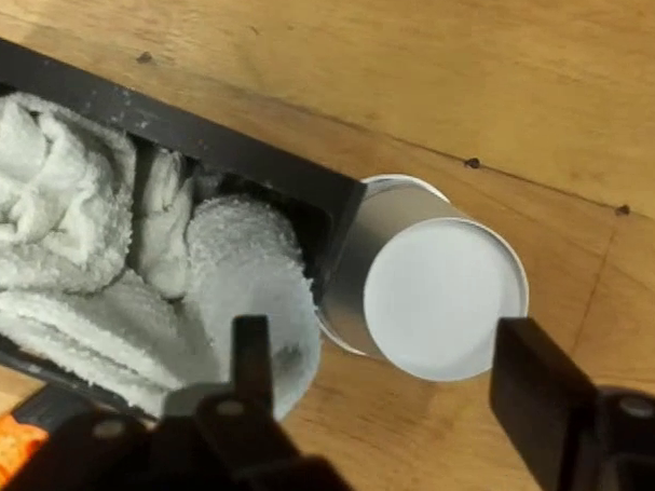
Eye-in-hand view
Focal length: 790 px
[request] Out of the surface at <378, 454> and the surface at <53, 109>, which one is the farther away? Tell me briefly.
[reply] The surface at <378, 454> is further.
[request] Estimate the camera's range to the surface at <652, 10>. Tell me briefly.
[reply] I'd estimate 34.8cm.
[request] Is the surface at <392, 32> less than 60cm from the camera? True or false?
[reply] True
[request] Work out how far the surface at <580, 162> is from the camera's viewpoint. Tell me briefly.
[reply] Around 35.1cm.
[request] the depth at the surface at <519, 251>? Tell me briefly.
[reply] It's roughly 35.2cm from the lens.
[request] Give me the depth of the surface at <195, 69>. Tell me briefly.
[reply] Close to 32.6cm.
